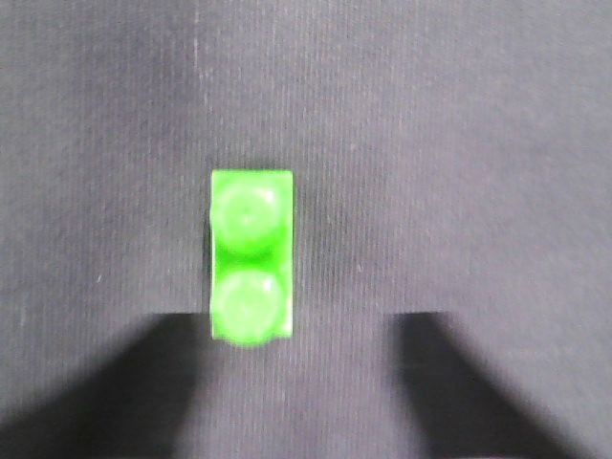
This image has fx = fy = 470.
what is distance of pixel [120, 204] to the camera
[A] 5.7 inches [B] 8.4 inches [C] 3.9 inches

[B]

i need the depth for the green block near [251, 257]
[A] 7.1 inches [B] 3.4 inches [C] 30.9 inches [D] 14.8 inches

[A]

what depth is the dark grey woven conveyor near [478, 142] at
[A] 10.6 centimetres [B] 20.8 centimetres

[B]

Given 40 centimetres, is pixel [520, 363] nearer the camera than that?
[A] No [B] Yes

[B]

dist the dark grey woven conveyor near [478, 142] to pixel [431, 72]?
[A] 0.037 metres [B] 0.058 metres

[A]

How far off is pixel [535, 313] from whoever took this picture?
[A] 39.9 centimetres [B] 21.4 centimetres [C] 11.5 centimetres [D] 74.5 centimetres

[B]

